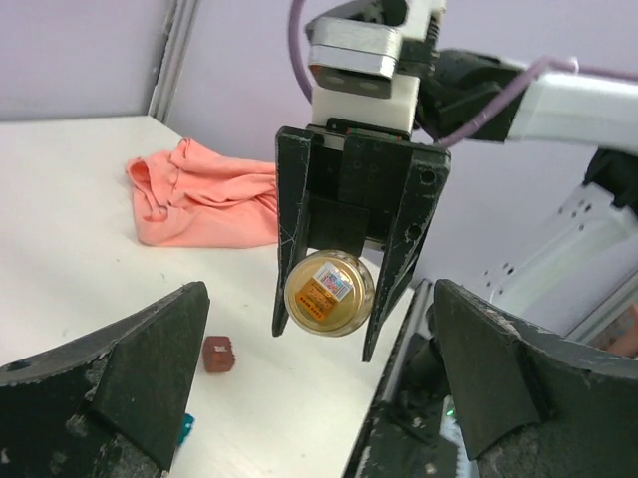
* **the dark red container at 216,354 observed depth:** 0.414 m.
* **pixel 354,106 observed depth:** 0.221 m.
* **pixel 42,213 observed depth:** 0.492 m.
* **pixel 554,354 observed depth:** 0.078 m.
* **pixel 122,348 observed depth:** 0.085 m.
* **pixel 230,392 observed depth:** 0.410 m.
